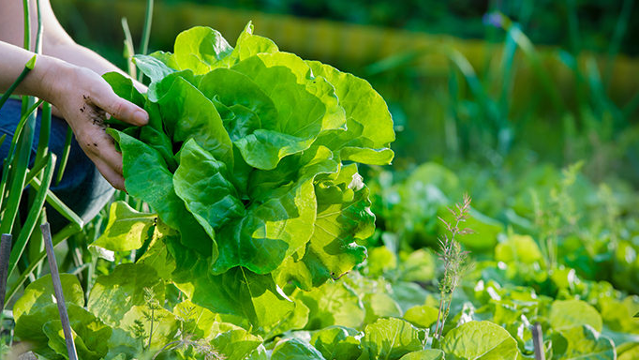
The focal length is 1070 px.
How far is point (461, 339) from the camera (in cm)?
132.3
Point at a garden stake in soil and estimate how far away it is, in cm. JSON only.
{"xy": [63, 312], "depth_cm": 111.1}
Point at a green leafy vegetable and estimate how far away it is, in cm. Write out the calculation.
Pixel: (253, 168)
Edge pixels: (197, 27), (298, 320)
Apparent span = √((298 − 197)² + (320 − 27)²) = 310 px
Physical span ≈ 34.2 cm
Distance = focal length × physical span ÷ apparent span = 1070 × 34.2 ÷ 310 = 118.0 cm
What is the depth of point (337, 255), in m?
1.237
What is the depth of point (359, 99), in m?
1.232
